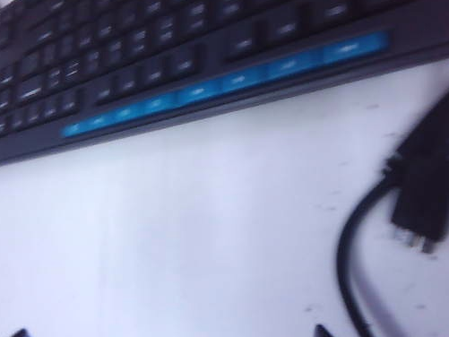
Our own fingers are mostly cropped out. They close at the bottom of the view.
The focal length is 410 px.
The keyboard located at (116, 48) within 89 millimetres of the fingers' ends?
No

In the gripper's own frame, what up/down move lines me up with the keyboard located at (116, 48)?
Up 24 millimetres

